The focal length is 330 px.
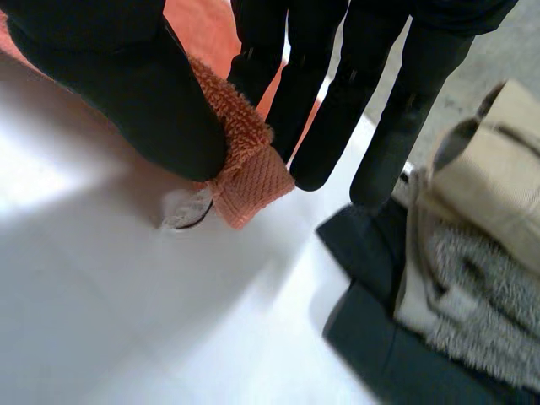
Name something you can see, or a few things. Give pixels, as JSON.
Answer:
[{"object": "small white tag", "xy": [186, 209]}]

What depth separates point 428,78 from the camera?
107 millimetres

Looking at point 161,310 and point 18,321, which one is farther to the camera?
point 161,310

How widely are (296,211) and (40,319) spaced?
0.543 feet

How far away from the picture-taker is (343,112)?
12.5 cm

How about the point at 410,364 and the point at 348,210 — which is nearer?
the point at 410,364

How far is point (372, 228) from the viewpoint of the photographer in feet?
0.712

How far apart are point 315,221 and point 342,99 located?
5.22 inches

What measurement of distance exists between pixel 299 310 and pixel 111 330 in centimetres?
9.9

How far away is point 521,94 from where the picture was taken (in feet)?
0.709

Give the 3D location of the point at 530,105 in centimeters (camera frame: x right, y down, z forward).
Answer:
(16.7, -6.0, 20.8)

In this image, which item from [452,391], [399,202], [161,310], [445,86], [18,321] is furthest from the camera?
[445,86]

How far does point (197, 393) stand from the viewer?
0.124 m

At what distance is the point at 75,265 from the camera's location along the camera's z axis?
0.403 ft

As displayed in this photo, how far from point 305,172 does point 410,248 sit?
0.402ft

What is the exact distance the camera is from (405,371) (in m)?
0.170

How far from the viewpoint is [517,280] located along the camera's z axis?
16.1cm

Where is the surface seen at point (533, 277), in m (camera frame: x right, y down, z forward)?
(0.130, 0.038, 0.160)
